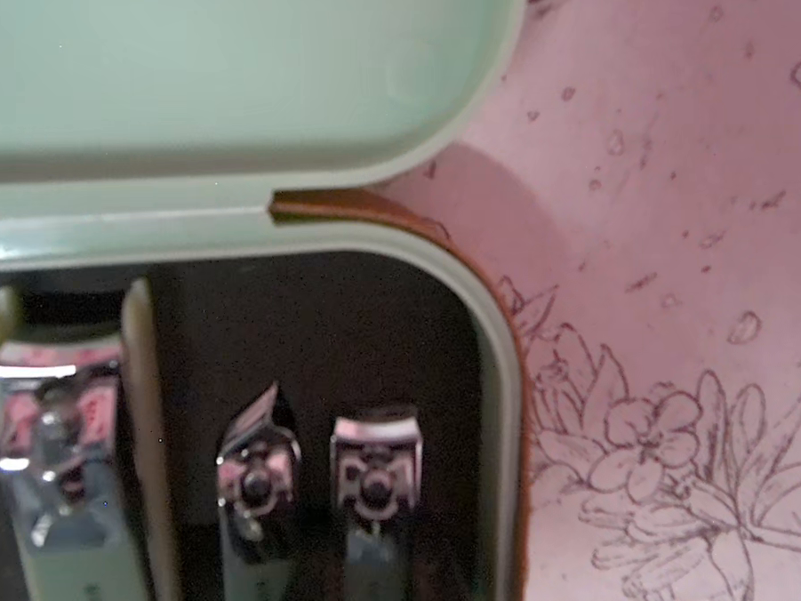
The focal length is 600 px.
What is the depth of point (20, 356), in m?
0.072
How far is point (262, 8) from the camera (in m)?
0.077
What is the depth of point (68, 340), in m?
0.073
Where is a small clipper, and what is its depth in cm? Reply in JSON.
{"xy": [258, 459], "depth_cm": 8.4}
